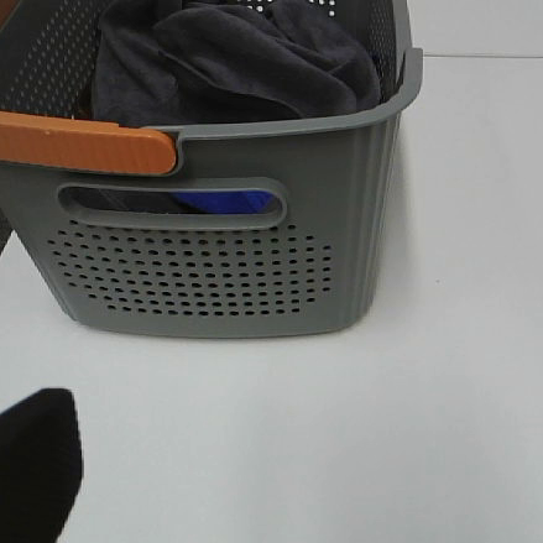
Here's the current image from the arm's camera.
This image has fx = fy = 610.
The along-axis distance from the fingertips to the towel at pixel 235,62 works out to 43.5 centimetres.
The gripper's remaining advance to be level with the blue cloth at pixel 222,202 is 25.0 centimetres.
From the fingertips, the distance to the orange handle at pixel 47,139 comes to 23.4 centimetres.
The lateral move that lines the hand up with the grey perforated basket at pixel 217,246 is 5.9 centimetres to the left.
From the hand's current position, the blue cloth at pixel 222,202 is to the left.
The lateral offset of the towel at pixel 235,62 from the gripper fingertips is 6.7 centimetres to the left.
